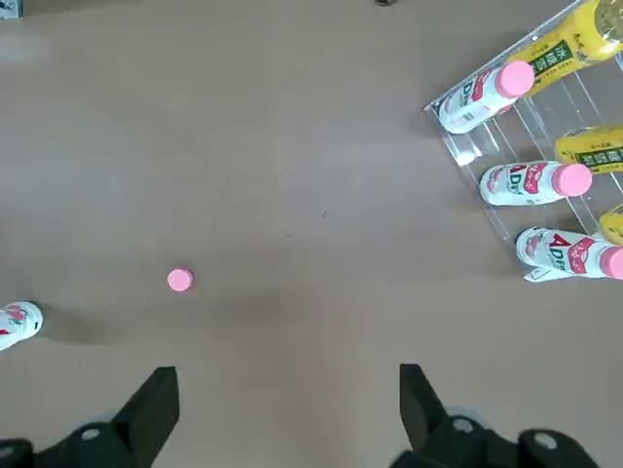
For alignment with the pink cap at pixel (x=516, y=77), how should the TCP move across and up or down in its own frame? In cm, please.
Right: 24.2 centimeters, up: 20.3 centimeters.
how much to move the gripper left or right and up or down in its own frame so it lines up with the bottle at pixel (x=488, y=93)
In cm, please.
Right: 22.3 centimeters, up: 19.3 centimeters.
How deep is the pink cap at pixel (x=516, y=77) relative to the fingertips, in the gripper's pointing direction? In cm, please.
30.1 centimeters.
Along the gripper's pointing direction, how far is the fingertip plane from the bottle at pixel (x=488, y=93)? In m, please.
0.331 meters.
